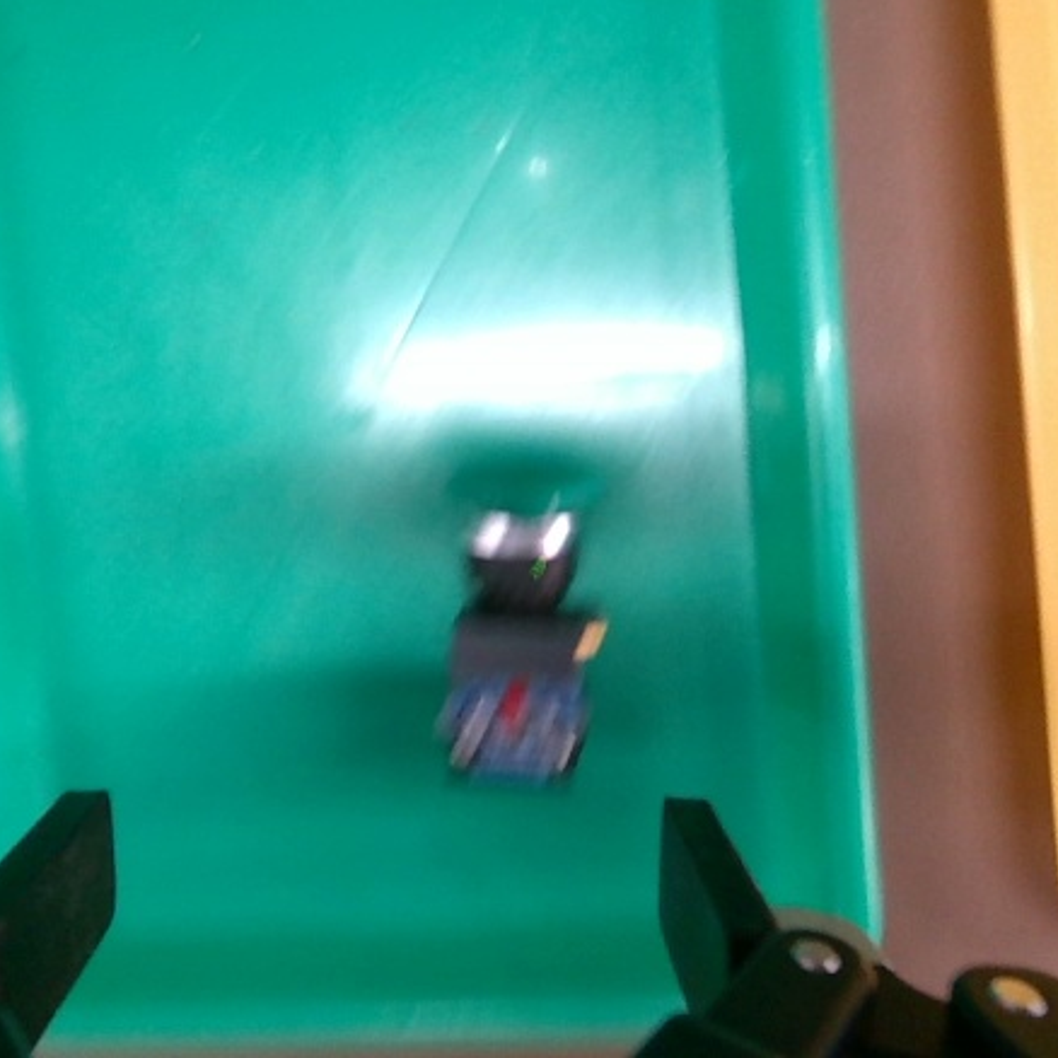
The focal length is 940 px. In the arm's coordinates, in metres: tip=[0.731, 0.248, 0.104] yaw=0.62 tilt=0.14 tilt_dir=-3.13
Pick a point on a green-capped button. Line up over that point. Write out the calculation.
Green-capped button: pixel (525, 564)
Spot straight below the gripper: (445, 708)
Gap right in the image ~ 0.020 m
Gap up in the image ~ 0.037 m
Image right, in the arm's axes = (cos(yaw), sin(yaw)) = (cos(0.62), sin(0.62)) = (0.814, 0.581)
Image up, in the arm's axes = (-sin(yaw), cos(yaw)) = (-0.581, 0.814)
Move = gap right * image right + gap up * image up = 0.020 * (0.814, 0.581) + 0.037 * (-0.581, 0.814) = (-0.005, 0.042) m
Goal = tip + move = (0.731, 0.248) + (-0.005, 0.042) = (0.726, 0.290) m
Length of the move = sqrt((-0.005)**2 + 0.042**2) = 0.042 m
Lined up before moving (within 0.02 m)? 0.042 >= 0.02, so no
